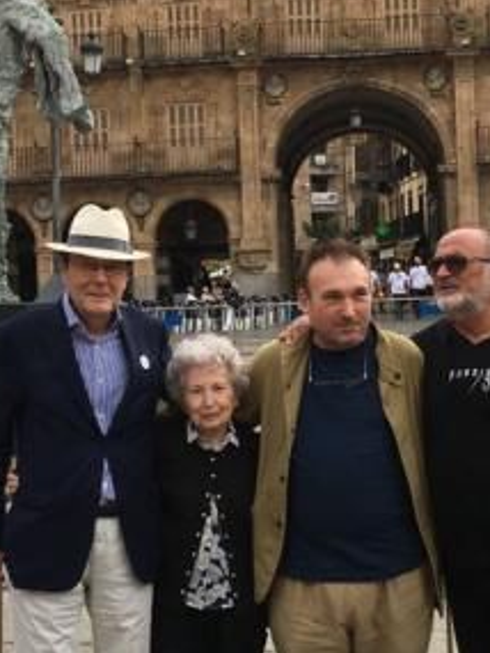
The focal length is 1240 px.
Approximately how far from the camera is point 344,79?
3213cm

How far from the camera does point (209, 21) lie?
3246 cm

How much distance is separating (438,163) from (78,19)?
10.4 m

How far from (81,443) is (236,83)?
1185 inches

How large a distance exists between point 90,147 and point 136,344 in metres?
30.4

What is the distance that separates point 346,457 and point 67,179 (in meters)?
30.4

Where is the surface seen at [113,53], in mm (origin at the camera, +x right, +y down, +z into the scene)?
(-3490, -7230, 32502)

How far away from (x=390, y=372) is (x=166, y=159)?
30.2 m

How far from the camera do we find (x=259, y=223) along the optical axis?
105 ft

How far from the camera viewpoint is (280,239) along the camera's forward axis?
33617 millimetres

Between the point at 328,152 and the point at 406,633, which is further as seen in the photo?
the point at 328,152

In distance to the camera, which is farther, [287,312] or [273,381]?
[287,312]

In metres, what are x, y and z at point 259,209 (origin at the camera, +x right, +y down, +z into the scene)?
(0.38, -3.05, 32.16)

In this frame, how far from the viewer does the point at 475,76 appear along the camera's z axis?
31788mm

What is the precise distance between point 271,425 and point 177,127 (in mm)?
30403

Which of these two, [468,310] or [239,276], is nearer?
[468,310]

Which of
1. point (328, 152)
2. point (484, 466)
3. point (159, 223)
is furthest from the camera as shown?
point (328, 152)

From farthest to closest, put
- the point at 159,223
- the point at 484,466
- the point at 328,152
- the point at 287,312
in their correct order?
1. the point at 328,152
2. the point at 159,223
3. the point at 287,312
4. the point at 484,466

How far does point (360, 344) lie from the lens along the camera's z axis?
9.83 feet

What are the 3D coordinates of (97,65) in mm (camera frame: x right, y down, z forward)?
(-2010, -3555, 16685)

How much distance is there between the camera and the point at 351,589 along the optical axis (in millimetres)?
2931

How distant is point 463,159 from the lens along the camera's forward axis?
31753 millimetres

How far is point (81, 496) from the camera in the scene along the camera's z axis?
2.94 meters
